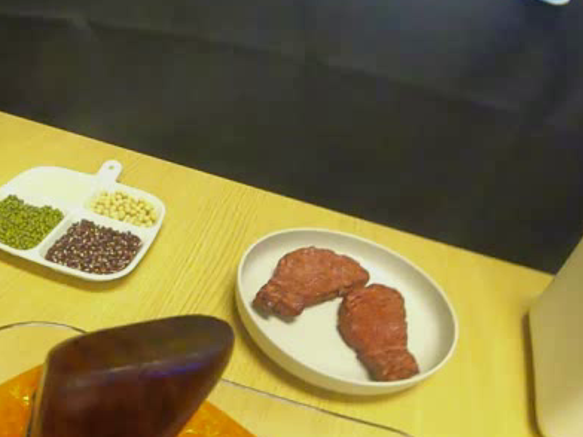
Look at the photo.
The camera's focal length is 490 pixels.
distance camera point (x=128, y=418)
Looks like 0.071 m.
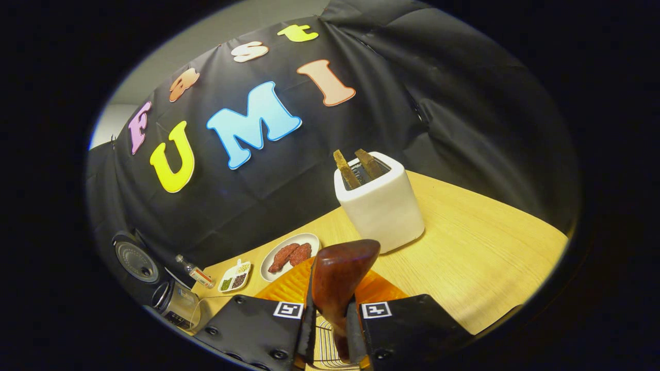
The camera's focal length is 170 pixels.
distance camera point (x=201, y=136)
Looks like 0.513 m.
